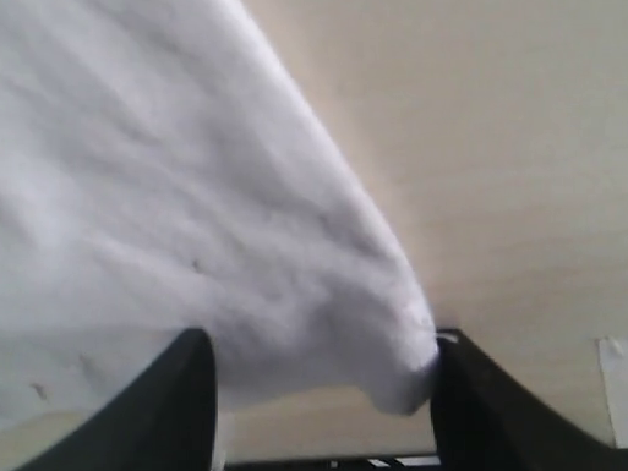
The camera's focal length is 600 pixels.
Could you estimate how far the spot at pixel (x=440, y=371) is from the camera (cm)? Round it. Write numbers in words.
Answer:
Twelve centimetres.
Not the pixel distance, the real one: how far is the spot at pixel (x=364, y=292) from the spot at pixel (x=5, y=463) (cm)? Round it. Write numbers in words.
Answer:
Fifteen centimetres.
Please tell me the depth of the spot at pixel (x=168, y=426) as seen from the camera. Use cm. Round it. Write numbers in words.
Answer:
Nine centimetres.
I'd like the distance from the camera to the spot at pixel (x=191, y=360). Use cm. Round it. Write numbers in words.
Answer:
Ten centimetres.
Camera-to-spot at pixel (x=400, y=286) range (cm)? Round it. Write numbers in words.
Answer:
Ten centimetres.
Tell me if the spot at pixel (x=323, y=118) is farther away than the spot at pixel (x=5, y=463). Return a boolean.
Answer:
False
how far the spot at pixel (x=323, y=118) from the spot at pixel (x=191, y=360)
Use cm. Round it. Write numbers in words.
Answer:
Five centimetres.
